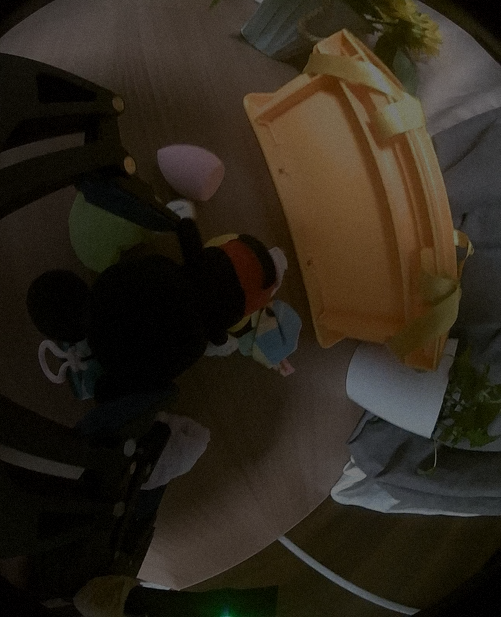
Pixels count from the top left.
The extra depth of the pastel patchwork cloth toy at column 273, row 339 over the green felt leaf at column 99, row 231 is sixty-five millimetres.
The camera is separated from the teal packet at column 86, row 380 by one hundred thirteen millimetres.
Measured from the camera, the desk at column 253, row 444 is two hundred twenty-seven millimetres away.
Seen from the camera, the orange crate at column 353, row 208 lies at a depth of one hundred sixty-two millimetres.
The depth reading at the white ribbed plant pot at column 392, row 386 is two hundred forty millimetres.
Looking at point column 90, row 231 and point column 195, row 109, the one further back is point column 195, row 109.
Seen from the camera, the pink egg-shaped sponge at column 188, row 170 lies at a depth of one hundred thirty-nine millimetres.
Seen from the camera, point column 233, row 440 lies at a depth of two hundred twelve millimetres.
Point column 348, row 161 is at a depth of one hundred forty-two millimetres.
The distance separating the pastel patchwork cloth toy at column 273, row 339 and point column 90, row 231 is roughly one hundred forty-seven millimetres.
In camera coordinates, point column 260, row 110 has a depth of one hundred sixty-nine millimetres.
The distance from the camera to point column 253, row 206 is two hundred one millimetres.
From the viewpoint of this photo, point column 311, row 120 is one hundred forty-six millimetres away.
